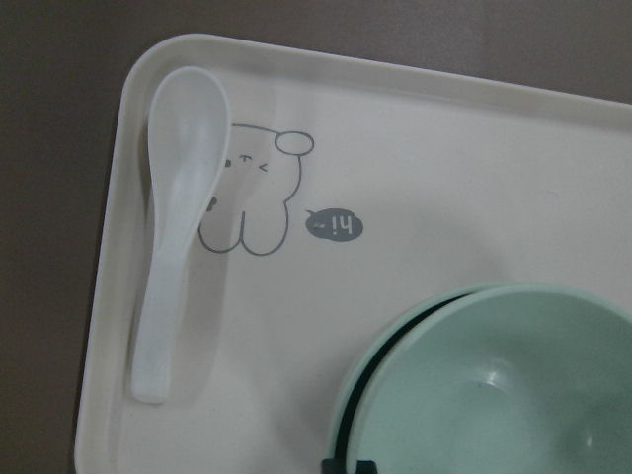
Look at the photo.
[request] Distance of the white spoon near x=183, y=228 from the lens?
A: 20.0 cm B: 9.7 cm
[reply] A: 20.0 cm
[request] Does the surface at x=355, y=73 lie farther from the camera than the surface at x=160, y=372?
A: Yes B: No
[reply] A: Yes
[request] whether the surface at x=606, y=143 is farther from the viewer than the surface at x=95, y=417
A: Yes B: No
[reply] A: Yes
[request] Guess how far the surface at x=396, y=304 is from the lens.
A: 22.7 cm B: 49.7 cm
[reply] A: 22.7 cm
